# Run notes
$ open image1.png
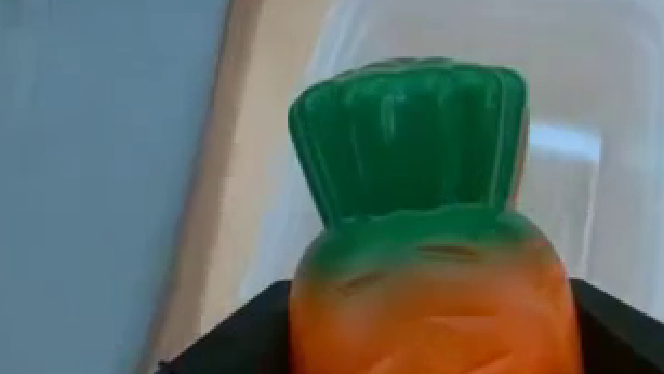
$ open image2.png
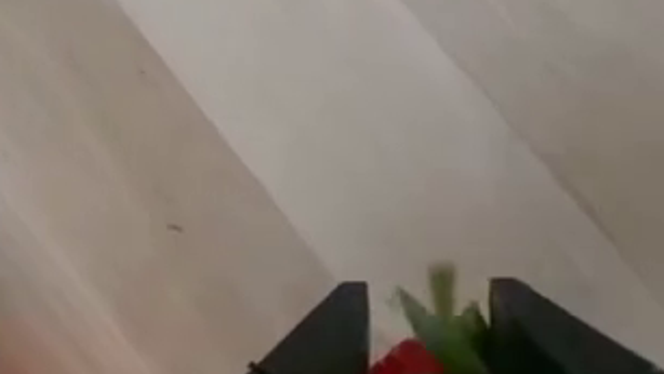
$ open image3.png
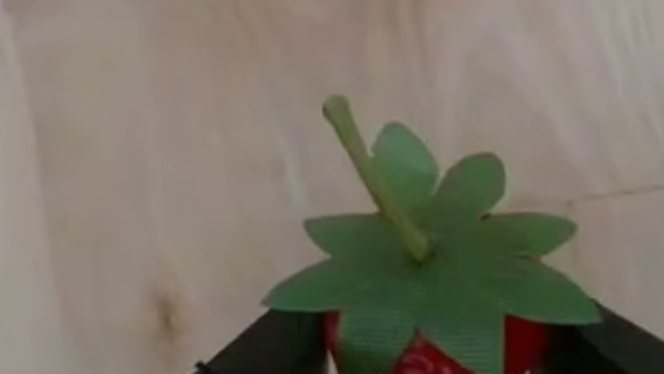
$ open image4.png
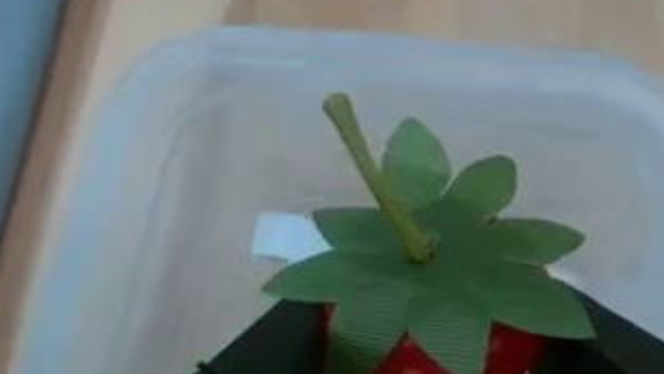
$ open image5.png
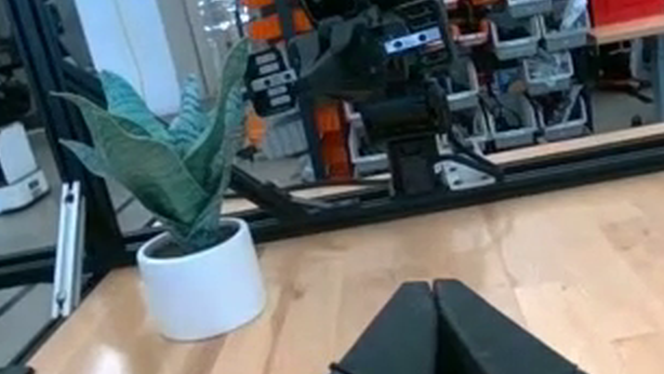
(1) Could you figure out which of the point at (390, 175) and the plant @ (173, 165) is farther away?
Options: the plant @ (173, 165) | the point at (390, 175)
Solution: the point at (390, 175)
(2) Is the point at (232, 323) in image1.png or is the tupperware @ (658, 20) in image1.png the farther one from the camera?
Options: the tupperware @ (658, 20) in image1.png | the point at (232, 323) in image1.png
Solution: the tupperware @ (658, 20) in image1.png
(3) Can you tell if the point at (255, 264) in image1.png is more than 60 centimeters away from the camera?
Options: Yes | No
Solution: No
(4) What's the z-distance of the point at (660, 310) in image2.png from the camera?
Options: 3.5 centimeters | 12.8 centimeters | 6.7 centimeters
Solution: 12.8 centimeters
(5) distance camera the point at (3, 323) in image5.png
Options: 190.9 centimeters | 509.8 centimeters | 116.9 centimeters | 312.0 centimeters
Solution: 312.0 centimeters
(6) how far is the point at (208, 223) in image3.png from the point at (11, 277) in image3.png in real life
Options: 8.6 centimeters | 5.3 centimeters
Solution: 5.3 centimeters
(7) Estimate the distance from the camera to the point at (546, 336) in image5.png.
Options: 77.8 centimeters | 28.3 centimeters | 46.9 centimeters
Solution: 46.9 centimeters
